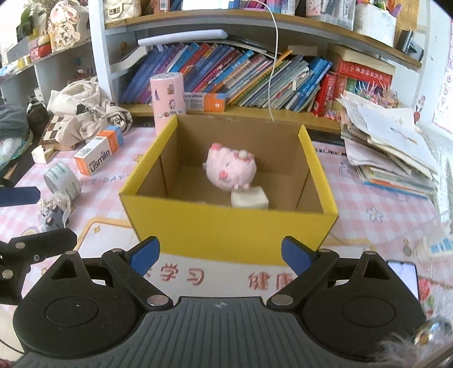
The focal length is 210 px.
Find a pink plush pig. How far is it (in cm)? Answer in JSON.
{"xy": [230, 169], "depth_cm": 31.6}
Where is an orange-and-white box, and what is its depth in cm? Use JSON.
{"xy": [106, 143], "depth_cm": 45.7}
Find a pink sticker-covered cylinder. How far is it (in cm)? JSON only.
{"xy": [167, 86], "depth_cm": 43.9}
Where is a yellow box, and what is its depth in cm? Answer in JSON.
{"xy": [170, 201], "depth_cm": 21.1}
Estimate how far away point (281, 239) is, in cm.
23.4
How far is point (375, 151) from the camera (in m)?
0.398
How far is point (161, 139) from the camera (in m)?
0.318
